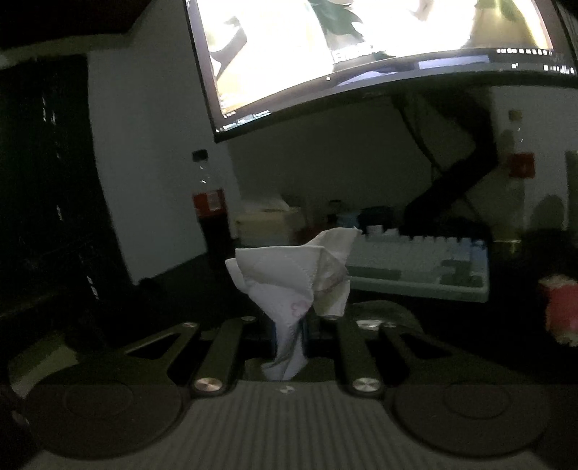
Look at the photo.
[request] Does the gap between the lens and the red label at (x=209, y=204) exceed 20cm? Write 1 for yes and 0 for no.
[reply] 1
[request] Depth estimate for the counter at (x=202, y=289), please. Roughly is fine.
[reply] 45cm
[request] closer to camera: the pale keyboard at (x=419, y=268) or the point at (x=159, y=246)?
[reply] the pale keyboard at (x=419, y=268)
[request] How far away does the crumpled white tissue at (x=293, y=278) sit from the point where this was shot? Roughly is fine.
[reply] 11cm
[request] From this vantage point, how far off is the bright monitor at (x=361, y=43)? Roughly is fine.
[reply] 27cm
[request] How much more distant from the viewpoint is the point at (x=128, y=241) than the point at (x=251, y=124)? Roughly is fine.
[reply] 75cm
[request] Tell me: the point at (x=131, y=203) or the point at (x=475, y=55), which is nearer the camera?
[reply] the point at (x=475, y=55)
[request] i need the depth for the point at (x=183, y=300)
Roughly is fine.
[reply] 42cm
